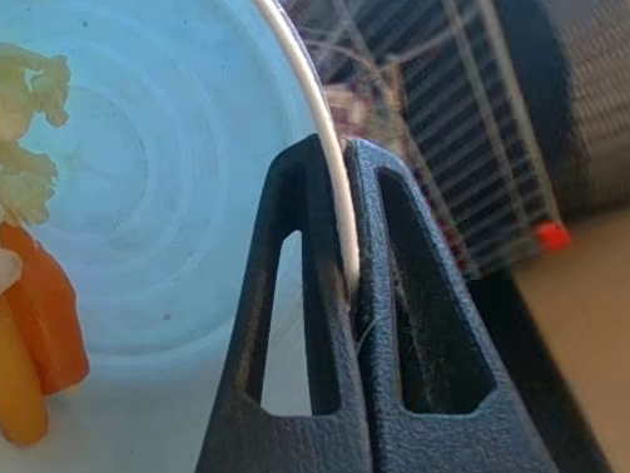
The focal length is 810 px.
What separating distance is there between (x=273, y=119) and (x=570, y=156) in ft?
3.185

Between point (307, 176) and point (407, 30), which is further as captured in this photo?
point (407, 30)

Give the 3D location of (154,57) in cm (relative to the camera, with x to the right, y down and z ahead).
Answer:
(-3.0, -3.3, 14.8)

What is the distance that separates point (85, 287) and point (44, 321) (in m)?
0.022

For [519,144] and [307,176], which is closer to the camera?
[307,176]

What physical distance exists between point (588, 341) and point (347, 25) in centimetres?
48.7

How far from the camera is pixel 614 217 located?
114.1 cm

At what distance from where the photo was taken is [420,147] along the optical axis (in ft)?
3.402

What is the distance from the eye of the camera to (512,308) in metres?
1.123

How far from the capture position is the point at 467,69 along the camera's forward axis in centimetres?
99.3

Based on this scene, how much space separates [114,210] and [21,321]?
1.16 inches

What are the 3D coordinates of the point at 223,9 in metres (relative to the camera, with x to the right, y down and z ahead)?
(-0.016, -0.038, 0.134)

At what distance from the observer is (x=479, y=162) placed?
104.7 centimetres

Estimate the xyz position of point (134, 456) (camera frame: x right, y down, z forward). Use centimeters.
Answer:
(-3.7, 4.4, 16.5)

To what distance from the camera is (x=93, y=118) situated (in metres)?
0.160

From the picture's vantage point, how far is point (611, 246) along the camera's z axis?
1.107 metres

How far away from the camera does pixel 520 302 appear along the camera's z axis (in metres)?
1.122

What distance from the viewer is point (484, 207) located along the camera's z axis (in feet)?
3.535

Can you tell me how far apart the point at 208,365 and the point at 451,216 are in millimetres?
932

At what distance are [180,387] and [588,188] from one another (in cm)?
99.7
